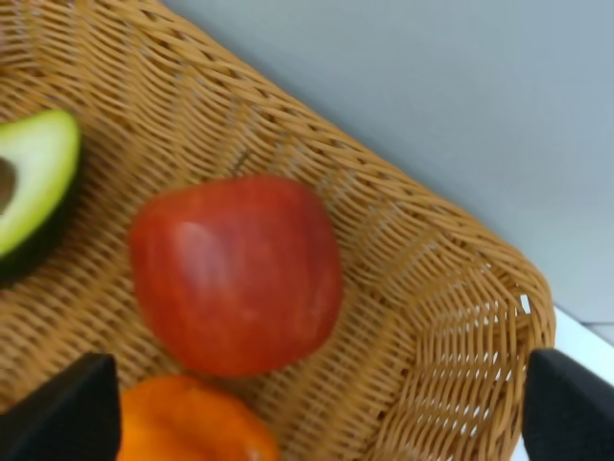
Q1. Looking at the picture, what's the actual width of the apple?
Options: 0.114 m | 0.074 m
A1. 0.074 m

